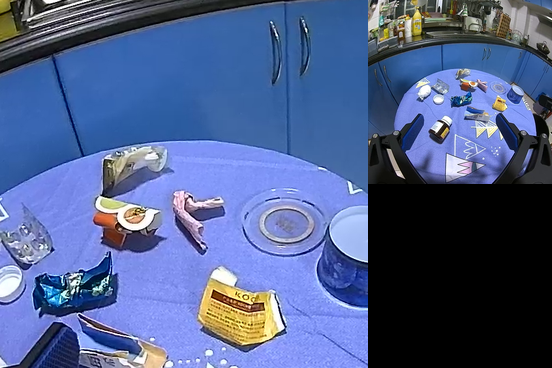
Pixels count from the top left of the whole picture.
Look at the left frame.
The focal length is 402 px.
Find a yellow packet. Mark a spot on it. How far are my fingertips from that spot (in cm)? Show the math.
Where the fingertips would meet: pixel (242, 318), depth: about 12.9 cm
Yellow packet: pixel (243, 311), depth: about 29.4 cm
Ahead = object depth - fingertip depth = 29.4 - 12.9 = 16.5 cm
Right of the fingertips: about 0.2 cm
Down from the fingertips: about 4.1 cm
Total distance = sqrt(ahead^2 + right^2 + down^2) = sqrt(16.5^2 + 0.2^2 + 4.1^2) = 17.0 cm
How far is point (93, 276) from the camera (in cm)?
33.2
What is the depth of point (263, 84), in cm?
66.6
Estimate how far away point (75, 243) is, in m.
0.40
